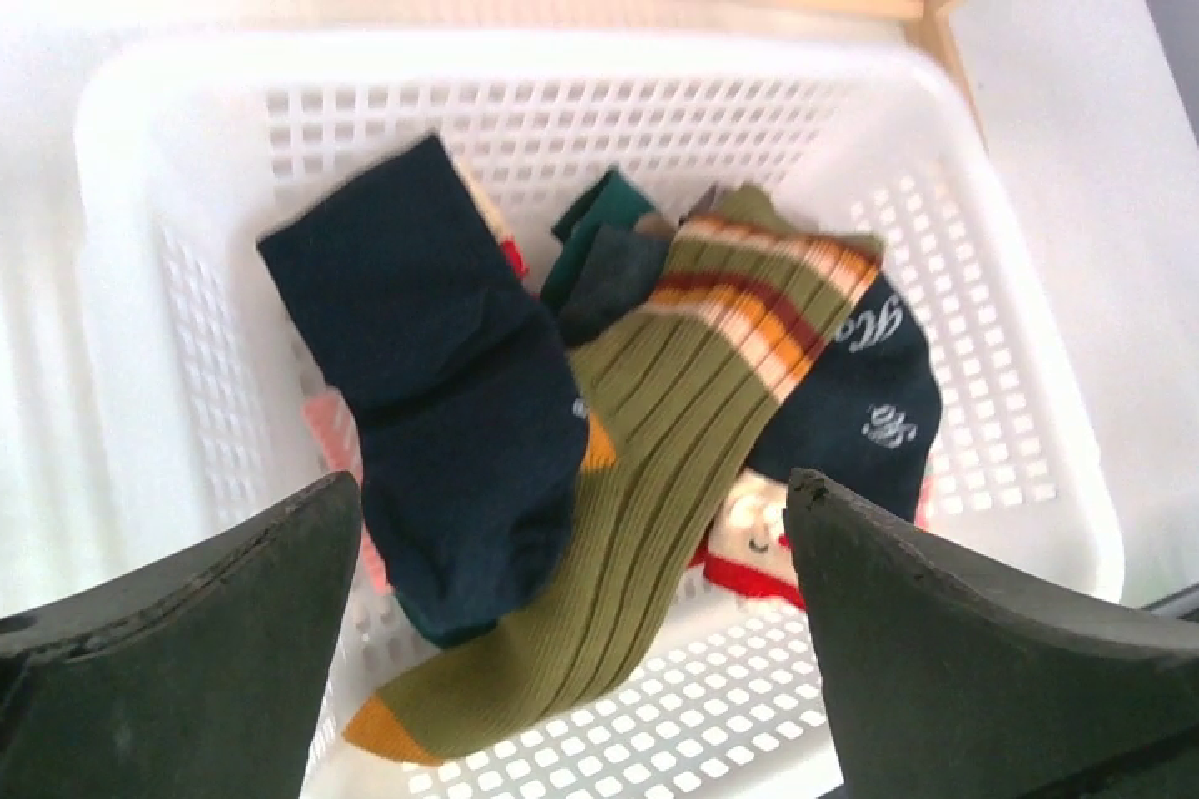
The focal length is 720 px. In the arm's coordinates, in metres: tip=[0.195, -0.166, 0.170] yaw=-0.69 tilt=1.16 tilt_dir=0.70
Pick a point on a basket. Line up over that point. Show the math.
Basket: pixel (230, 124)
Where the gripper would land: (483, 516)
Error right in the image: about -0.081 m
Error up in the image: about 0.114 m
Image right, in the arm's axes = (cos(yaw), sin(yaw)) = (cos(-0.69), sin(-0.69)) = (0.771, -0.637)
Image up, in the arm's axes = (-sin(yaw), cos(yaw)) = (0.637, 0.771)
Move = error right * image right + error up * image up = -0.081 * (0.771, -0.637) + 0.114 * (0.637, 0.771) = (0.010, 0.139) m
New position = tip + move = (0.195, -0.166) + (0.010, 0.139) = (0.205, -0.027) m
Distance to move = sqrt(0.010^2 + 0.139^2) = 0.139 m
Lined up before moving (within 0.02 m)? 0.139 >= 0.02, so no
